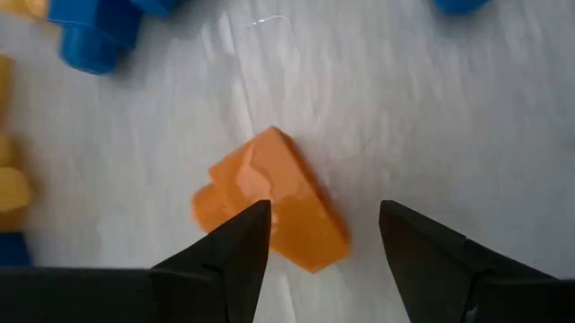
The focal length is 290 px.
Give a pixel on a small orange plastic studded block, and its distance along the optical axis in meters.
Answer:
[295, 208], 0.123 meters

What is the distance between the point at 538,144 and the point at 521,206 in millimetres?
30

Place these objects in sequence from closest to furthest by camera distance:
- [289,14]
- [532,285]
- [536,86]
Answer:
[532,285]
[536,86]
[289,14]

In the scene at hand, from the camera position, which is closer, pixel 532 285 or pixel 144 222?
pixel 532 285

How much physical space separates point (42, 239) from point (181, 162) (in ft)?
0.366

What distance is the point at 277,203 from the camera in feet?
0.409

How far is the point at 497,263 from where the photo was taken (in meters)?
0.061

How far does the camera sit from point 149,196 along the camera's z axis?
17.4cm

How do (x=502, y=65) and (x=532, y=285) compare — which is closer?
(x=532, y=285)

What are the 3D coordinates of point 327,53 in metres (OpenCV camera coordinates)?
(0.020, -0.060, 0.156)

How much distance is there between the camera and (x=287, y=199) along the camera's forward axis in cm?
12.4

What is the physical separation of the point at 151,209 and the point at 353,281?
12.2 cm

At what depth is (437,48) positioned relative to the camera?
14.5 centimetres

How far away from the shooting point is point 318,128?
155mm

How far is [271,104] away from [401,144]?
7.2 centimetres

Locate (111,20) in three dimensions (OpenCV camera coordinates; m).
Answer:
(-0.099, -0.080, 0.160)

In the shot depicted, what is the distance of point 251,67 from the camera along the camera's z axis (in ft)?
0.540

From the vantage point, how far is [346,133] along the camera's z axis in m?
0.152
